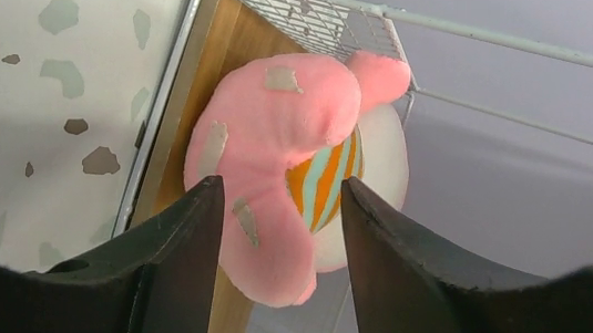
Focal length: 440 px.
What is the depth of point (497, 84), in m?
0.394
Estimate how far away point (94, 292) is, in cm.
5.1
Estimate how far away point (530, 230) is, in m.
0.391
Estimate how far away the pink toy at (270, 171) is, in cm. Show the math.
True size ≈ 9.4 cm
Endpoints: (225, 271), (325, 55)
Size in the image = √((325 - 225)² + (271 - 55)²) = 238 px
Depth = focal length × true size / size in the image = 440 × 9.4 / 238 = 17.4 cm
